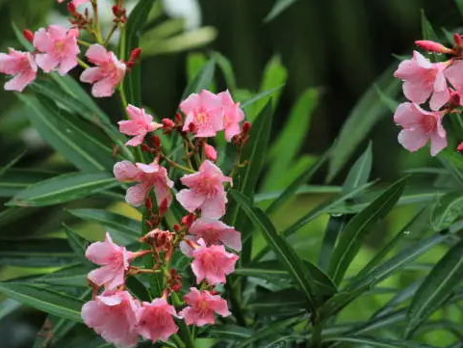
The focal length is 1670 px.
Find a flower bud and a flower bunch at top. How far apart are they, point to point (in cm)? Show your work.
Flower bud: at (432, 46), depth: about 109.5 cm
Flower bunch at top: at (174, 239), depth: about 108.9 cm
Gap across the image: about 21.1 cm
Depth gap = 109.5 - 108.9 = 0.6 cm
Straight-line distance = sqrt(gap across the image^2 + depth gap^2) = sqrt(21.1^2 + 0.6^2) = 21.1 cm
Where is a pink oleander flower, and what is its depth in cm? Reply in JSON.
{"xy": [144, 181], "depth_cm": 109.6}
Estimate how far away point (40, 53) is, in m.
1.189
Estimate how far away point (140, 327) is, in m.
1.056
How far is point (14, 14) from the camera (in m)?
1.995
